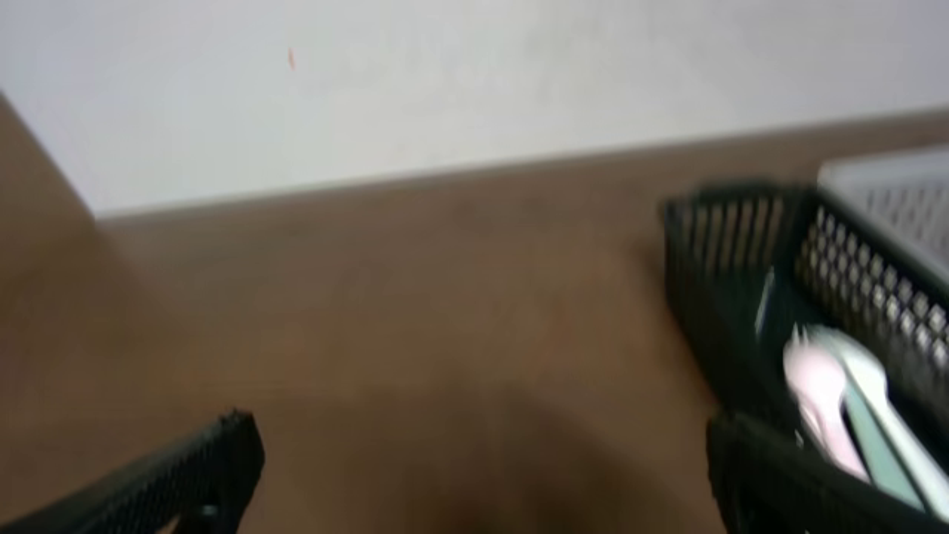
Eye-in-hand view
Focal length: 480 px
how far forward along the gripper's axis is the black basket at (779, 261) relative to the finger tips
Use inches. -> The black basket at (779, 261) is 11.3 in ahead.
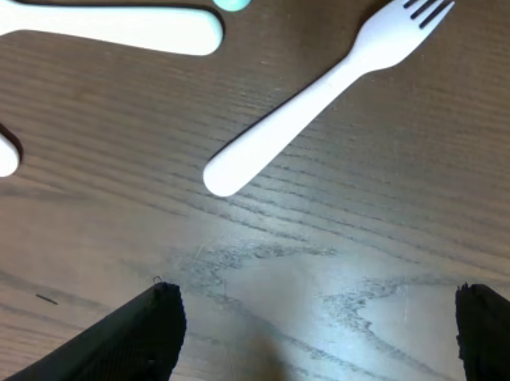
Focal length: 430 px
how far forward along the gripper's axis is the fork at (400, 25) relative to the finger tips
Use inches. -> The fork at (400, 25) is 5.6 in ahead.
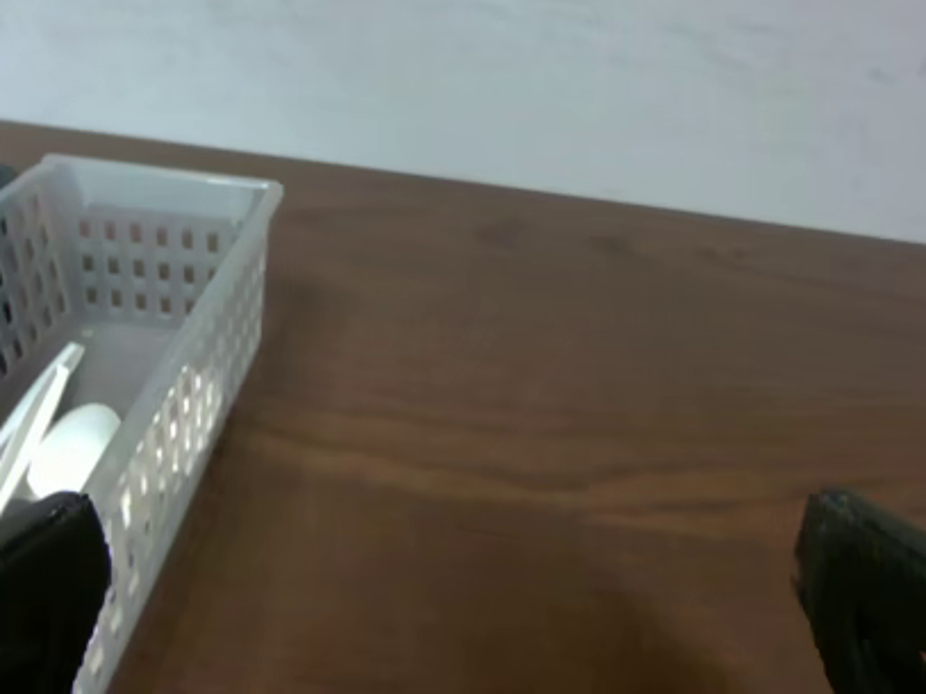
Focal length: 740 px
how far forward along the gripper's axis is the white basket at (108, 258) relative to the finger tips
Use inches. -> The white basket at (108, 258) is 11.0 in ahead.
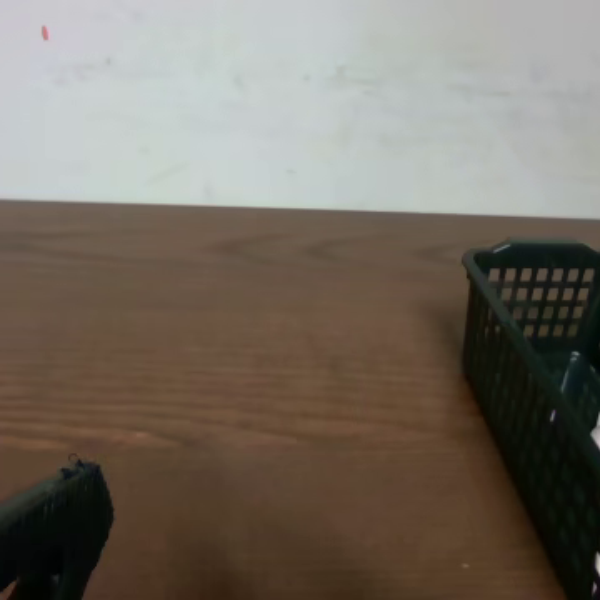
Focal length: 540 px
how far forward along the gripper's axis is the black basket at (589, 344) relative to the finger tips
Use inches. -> The black basket at (589, 344) is 11.0 in ahead.
